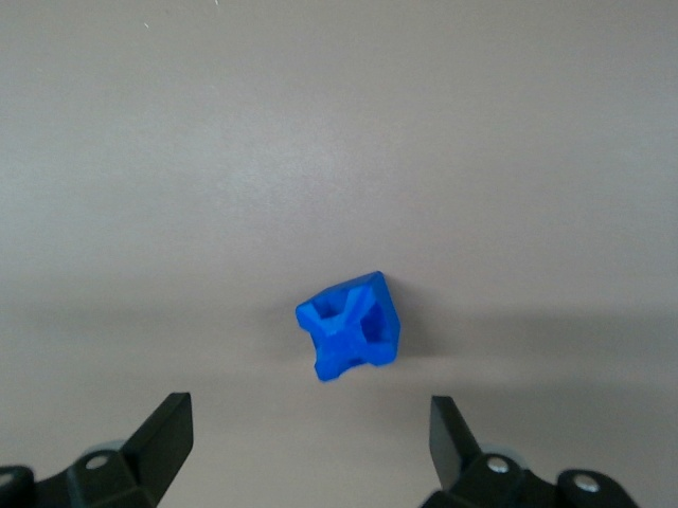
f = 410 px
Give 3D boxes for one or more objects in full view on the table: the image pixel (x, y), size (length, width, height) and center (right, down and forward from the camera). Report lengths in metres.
blue plastic cube: [353, 323]; [0.049, 0.048, 0.087]; [0.011, 0.041, 0.264] m

